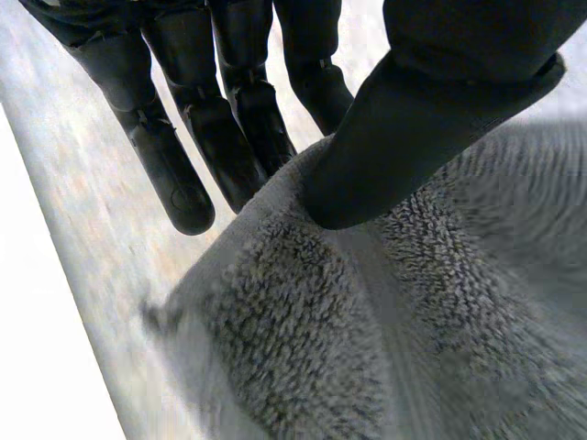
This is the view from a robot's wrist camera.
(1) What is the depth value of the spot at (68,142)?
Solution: 70.0 centimeters
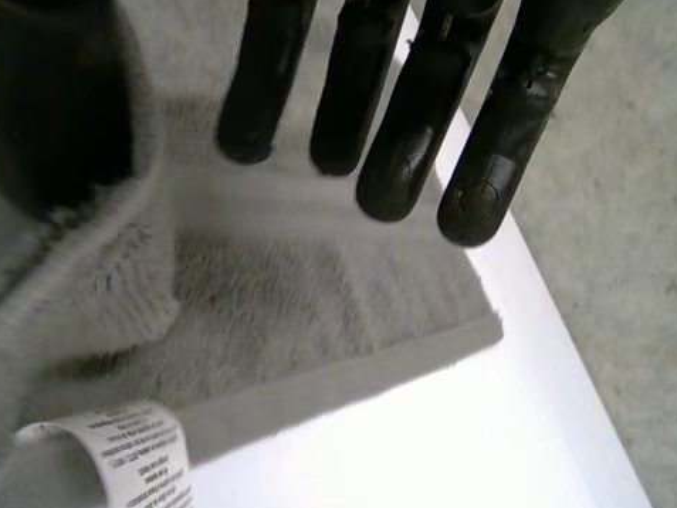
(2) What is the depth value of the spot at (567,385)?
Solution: 54.8 centimeters
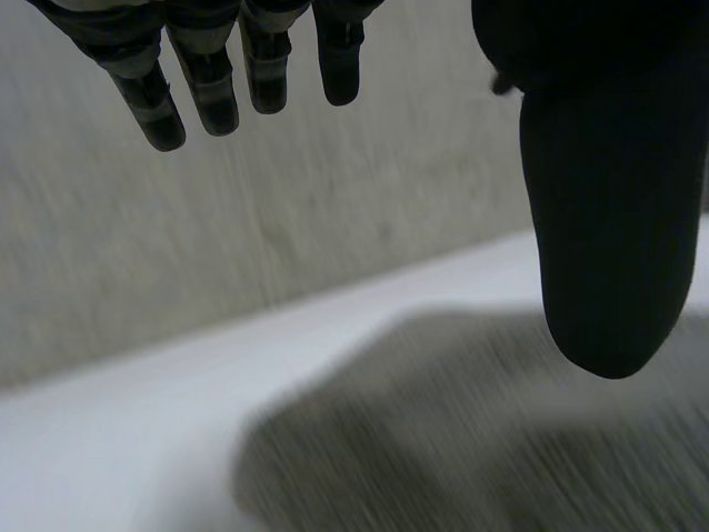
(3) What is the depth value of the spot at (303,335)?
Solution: 57.0 centimeters
